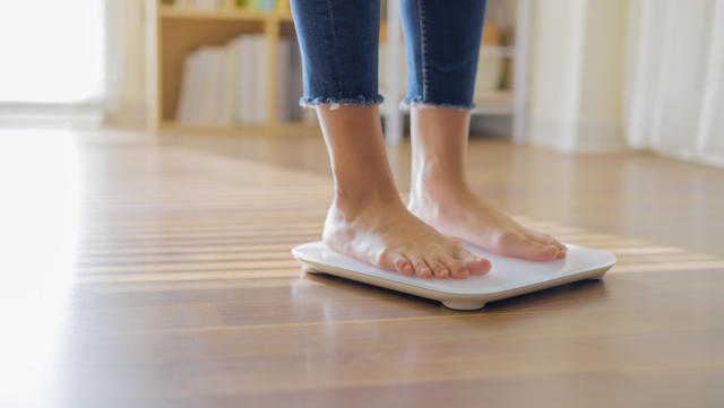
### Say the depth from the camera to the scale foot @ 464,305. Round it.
About 5 ft

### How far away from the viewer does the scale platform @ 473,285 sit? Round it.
About 5 ft

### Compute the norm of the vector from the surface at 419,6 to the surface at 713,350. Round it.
About 2 ft

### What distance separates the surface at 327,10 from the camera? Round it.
About 5 ft

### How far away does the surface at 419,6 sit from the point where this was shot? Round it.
About 5 ft

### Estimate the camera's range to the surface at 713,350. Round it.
About 4 ft

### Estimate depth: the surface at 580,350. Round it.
About 4 ft

